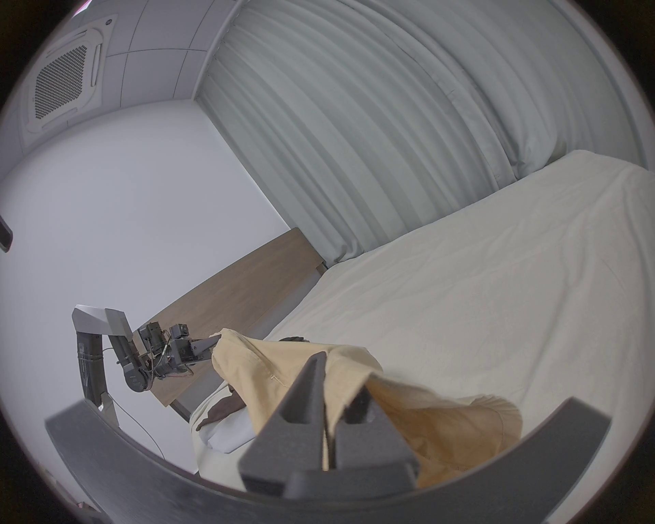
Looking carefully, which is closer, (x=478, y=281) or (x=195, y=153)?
(x=478, y=281)

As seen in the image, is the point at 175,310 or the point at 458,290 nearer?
the point at 458,290

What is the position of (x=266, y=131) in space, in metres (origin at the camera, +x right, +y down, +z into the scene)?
(-0.485, -1.053, 1.187)

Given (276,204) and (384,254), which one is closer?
(384,254)

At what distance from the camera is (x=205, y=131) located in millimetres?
1296

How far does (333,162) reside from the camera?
1.113 meters

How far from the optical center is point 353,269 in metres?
1.121

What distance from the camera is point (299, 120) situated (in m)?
1.035

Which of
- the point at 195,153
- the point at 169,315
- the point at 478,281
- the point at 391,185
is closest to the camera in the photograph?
the point at 478,281

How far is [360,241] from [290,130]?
995 millimetres

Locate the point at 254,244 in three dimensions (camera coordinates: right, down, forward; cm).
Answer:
(-56.6, -13.9, 132.1)

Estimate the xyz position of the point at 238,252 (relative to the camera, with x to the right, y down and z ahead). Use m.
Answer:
(-0.649, -0.074, 1.222)

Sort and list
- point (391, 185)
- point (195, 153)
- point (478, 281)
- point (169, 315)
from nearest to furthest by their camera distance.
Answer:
1. point (478, 281)
2. point (169, 315)
3. point (391, 185)
4. point (195, 153)

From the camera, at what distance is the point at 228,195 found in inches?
51.08

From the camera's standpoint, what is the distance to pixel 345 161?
41.50 inches

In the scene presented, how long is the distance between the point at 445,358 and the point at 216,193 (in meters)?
1.645

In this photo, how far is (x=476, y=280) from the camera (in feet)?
1.188

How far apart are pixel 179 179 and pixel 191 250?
2.041 feet

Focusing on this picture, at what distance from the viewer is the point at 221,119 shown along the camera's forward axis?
4.169ft

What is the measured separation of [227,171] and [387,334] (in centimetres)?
172.4

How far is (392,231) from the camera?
45.67 inches

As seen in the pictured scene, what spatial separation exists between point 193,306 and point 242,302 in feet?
0.966

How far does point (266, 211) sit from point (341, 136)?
88.3 centimetres
